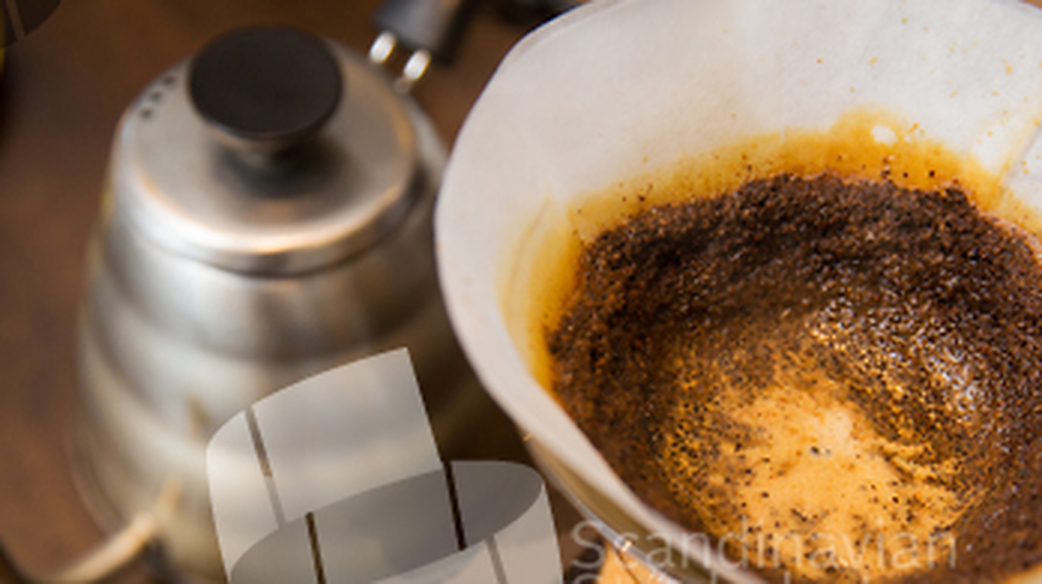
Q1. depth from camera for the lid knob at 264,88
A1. Roughly 57.4 centimeters.

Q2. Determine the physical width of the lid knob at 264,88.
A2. Roughly 4.8 centimeters.

